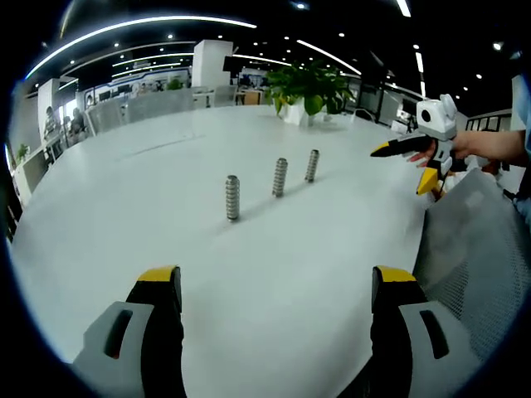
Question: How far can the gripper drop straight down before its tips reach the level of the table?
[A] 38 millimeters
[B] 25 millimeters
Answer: A

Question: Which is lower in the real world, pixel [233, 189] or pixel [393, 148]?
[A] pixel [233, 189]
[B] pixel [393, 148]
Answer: A

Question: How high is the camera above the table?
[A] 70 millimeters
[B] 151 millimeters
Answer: B

